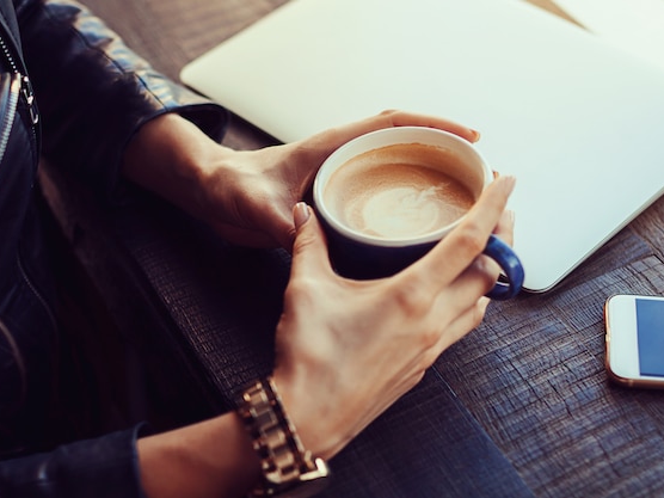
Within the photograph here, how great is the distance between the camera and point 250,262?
2.47 ft

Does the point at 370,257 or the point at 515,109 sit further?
the point at 515,109

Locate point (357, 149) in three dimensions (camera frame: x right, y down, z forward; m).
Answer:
(0.02, -0.09, 0.65)

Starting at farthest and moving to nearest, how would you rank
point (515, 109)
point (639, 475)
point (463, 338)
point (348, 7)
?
1. point (348, 7)
2. point (515, 109)
3. point (463, 338)
4. point (639, 475)

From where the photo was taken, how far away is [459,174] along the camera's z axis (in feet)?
2.06

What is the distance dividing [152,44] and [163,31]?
4cm

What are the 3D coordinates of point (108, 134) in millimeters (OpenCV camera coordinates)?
(-257, -131, 847)

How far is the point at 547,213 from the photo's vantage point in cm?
72

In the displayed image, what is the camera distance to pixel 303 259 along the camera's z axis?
585 mm

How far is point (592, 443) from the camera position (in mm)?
590

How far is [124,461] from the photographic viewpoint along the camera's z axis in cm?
59

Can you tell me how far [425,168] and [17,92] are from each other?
1.15ft

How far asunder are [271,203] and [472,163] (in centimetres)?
20

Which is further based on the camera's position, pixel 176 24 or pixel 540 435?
pixel 176 24

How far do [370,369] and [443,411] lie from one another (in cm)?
10

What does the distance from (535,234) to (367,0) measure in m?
0.45

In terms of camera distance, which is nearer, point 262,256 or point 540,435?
point 540,435

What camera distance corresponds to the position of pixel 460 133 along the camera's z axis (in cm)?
68

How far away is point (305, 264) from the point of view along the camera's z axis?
58 centimetres

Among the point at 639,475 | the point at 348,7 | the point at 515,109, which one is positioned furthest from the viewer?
the point at 348,7

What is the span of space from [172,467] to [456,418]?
24cm

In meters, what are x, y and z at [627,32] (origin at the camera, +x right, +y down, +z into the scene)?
(0.38, -0.28, 0.97)

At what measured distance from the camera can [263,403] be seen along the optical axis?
21.9 inches
